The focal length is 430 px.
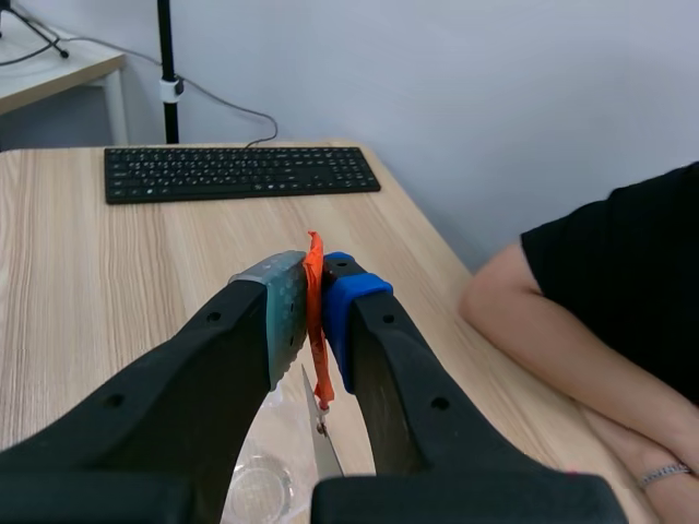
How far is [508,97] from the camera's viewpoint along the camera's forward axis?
715 millimetres

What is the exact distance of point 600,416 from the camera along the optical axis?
0.482 m

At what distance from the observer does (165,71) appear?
666 millimetres

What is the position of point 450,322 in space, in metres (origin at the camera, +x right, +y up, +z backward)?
(0.124, -0.083, -0.563)

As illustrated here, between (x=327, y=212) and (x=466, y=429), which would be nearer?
(x=466, y=429)

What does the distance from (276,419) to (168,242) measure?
10.73 inches

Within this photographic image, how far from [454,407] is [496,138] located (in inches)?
30.57

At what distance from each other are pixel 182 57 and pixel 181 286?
0.556m

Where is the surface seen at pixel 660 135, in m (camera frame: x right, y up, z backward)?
(0.493, 0.201, -0.684)

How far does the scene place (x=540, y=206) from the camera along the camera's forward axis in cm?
82.3

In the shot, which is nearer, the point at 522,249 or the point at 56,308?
the point at 56,308

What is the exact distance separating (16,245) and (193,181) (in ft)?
0.744

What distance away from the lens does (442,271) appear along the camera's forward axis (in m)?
0.630

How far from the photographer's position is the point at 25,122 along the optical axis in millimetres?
902

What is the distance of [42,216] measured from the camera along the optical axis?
1.728 feet

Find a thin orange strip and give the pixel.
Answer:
(318, 361)

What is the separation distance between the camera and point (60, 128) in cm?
93.5

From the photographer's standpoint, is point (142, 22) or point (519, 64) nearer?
point (519, 64)
